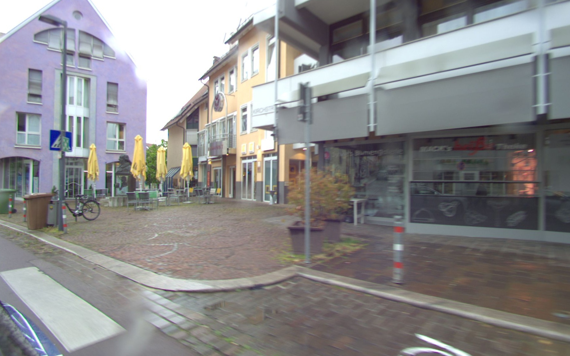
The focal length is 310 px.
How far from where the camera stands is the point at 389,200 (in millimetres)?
9436

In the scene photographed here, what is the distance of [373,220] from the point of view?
31.7 feet

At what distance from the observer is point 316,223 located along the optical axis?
9.63m

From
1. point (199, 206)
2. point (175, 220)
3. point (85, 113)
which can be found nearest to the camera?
point (175, 220)

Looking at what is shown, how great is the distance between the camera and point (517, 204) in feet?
24.0

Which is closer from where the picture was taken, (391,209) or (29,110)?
(391,209)

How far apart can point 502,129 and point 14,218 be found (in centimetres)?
1624

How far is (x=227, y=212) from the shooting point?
13.0 meters

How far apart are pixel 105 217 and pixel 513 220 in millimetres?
13015

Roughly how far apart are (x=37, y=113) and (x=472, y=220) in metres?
24.8

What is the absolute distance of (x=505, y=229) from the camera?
7363 mm

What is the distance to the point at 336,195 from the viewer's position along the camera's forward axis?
5916 mm

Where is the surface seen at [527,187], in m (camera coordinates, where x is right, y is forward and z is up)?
(7.37, 9.65, -0.26)

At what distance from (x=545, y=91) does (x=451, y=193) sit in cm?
454

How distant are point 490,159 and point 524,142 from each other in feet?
3.23

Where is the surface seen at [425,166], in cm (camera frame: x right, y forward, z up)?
(425, 950, 33)

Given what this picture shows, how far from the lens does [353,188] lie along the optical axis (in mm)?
6794

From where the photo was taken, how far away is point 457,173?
9572mm

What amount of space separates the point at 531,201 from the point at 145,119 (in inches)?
945

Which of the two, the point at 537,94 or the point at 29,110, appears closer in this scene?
the point at 537,94

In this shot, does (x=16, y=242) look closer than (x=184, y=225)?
Yes

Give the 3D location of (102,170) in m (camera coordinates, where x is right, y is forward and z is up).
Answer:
(-13.27, 22.22, 0.50)

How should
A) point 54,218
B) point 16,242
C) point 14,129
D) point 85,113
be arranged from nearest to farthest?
1. point 16,242
2. point 54,218
3. point 14,129
4. point 85,113
